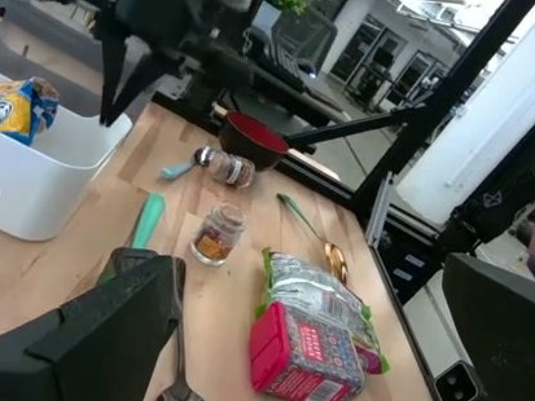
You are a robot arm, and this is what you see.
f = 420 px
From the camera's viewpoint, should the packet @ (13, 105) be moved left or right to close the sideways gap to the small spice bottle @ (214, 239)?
right
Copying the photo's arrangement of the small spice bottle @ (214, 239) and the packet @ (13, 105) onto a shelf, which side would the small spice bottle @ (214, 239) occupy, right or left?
right
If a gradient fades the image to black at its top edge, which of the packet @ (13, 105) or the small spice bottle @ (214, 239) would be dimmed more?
the packet
